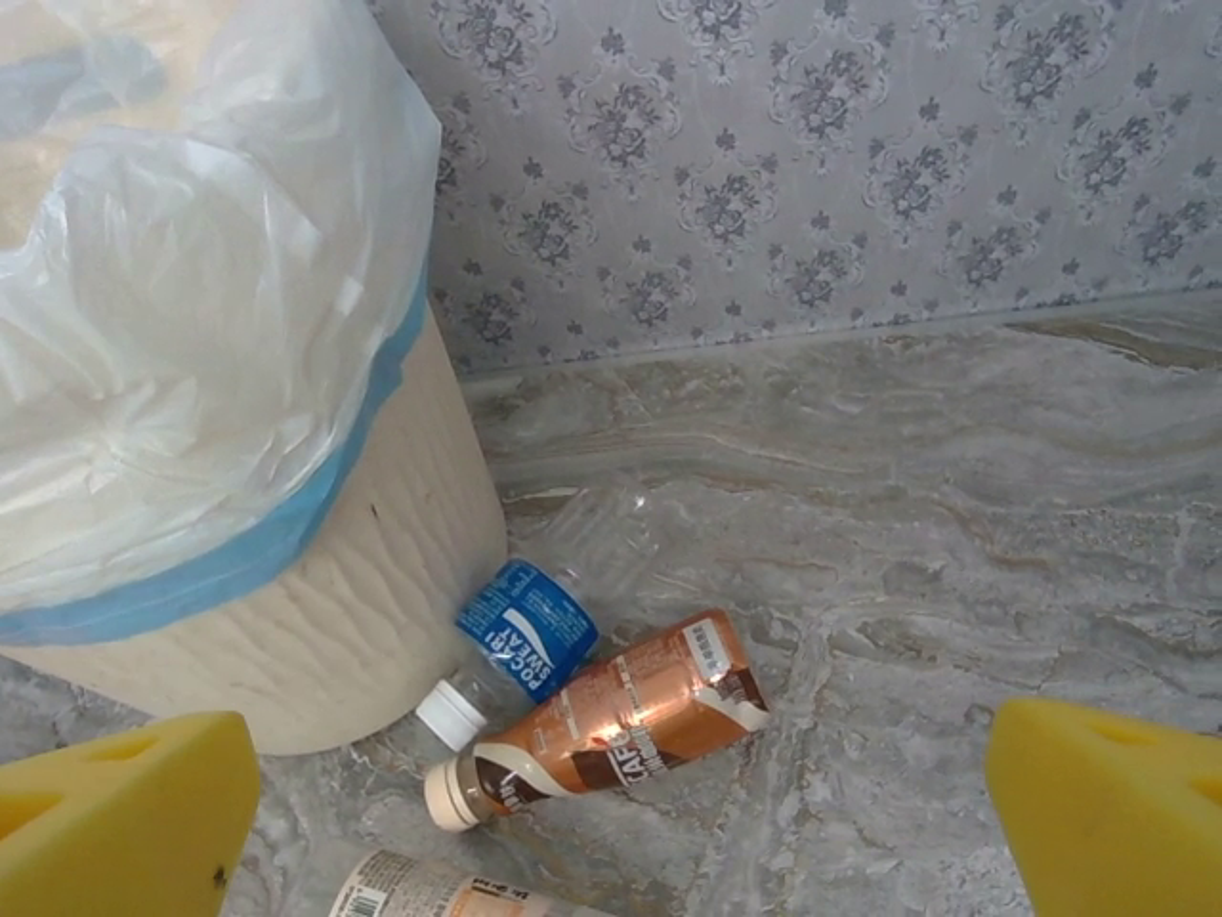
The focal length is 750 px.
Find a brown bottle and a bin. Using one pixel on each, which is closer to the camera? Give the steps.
Brown bottle: at (621, 723), depth ≈ 33.0 cm
Bin: at (287, 612), depth ≈ 27.9 cm
Comparison: 27.9 < 33.0
Closer: bin
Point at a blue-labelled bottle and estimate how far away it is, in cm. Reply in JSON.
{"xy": [520, 631], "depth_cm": 35.7}
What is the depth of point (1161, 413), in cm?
44.3
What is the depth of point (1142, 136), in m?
0.435
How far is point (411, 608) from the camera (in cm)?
34.8
